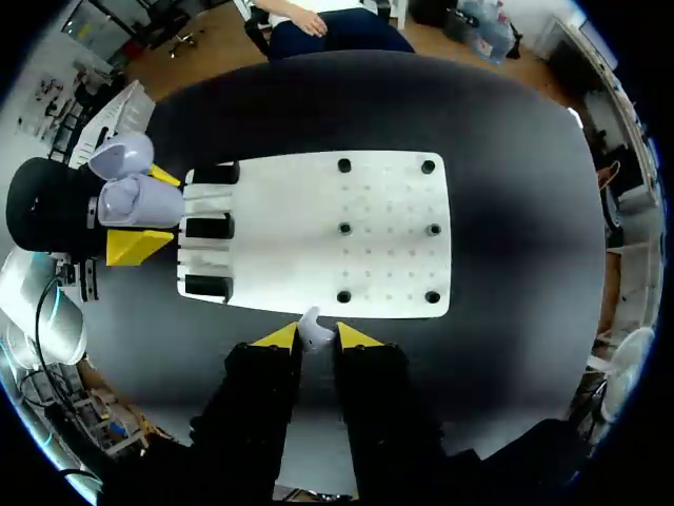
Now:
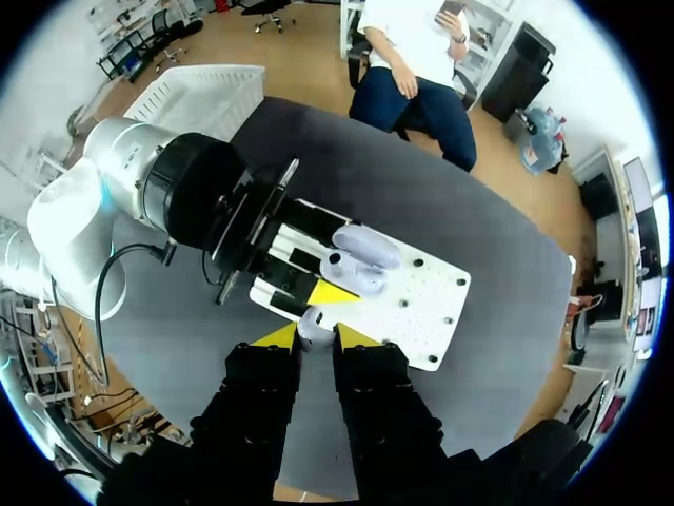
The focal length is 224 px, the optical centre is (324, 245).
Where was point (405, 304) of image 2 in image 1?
[348, 228]
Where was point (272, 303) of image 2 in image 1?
[190, 289]
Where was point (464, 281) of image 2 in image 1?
[433, 164]
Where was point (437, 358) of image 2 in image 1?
[439, 294]
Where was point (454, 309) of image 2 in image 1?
[435, 209]
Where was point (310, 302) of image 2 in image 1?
[109, 261]
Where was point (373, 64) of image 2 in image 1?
[274, 25]
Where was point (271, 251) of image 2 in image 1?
[179, 237]
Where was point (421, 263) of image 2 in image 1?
[348, 163]
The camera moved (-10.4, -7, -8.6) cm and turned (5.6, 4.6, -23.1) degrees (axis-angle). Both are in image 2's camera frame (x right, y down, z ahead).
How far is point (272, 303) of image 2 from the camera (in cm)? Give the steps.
Match in image 1: (190, 289)
Lens distortion: too large to triangulate
Estimated depth ≈ 26.7 cm
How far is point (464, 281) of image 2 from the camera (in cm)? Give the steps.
Match in image 1: (433, 164)
Lens distortion: too large to triangulate
Estimated depth ≈ 28.6 cm
